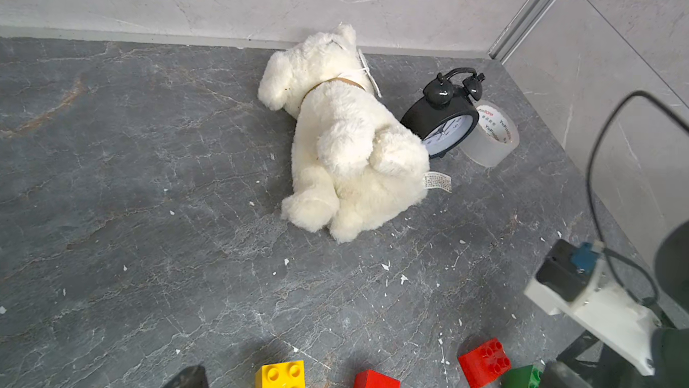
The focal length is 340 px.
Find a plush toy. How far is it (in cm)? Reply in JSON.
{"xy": [358, 156], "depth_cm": 29.6}
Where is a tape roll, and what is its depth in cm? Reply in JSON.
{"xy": [490, 142], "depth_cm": 52.8}
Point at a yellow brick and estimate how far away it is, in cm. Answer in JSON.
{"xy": [280, 379], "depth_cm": 25.6}
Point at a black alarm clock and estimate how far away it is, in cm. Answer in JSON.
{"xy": [439, 118], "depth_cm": 42.6}
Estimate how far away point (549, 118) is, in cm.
78.6
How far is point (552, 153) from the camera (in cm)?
67.9
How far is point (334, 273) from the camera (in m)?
0.36
